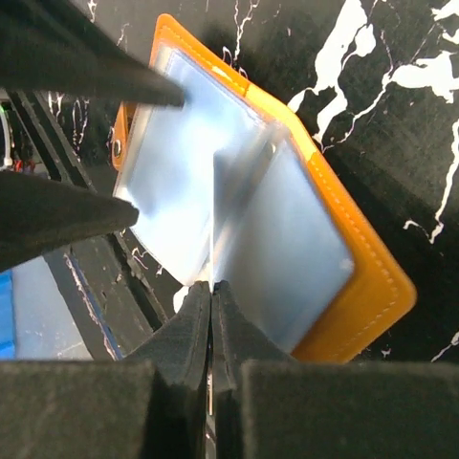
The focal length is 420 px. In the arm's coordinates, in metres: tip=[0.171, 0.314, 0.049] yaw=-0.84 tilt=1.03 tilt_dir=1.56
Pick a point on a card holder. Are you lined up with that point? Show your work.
Card holder: pixel (251, 220)
Spot straight below the gripper: (253, 273)
Offset right in the picture: about -0.007 m
Offset up in the picture: about 0.019 m
Picture right, in the arm's axes = (cos(yaw), sin(yaw)) = (cos(-0.84), sin(-0.84)) = (0.667, -0.745)
Picture up, in the arm's axes = (-sin(yaw), cos(yaw)) = (0.745, 0.667)
Move = offset right * picture right + offset up * picture up = -0.007 * (0.667, -0.745) + 0.019 * (0.745, 0.667) = (0.009, 0.018) m
New position = tip + move = (0.171, 0.314) + (0.009, 0.018) = (0.180, 0.332) m
Length of the move = sqrt(0.009^2 + 0.018^2) = 0.02012 m
Lined up (within 0.02 m)? 0.02012 >= 0.02, so no
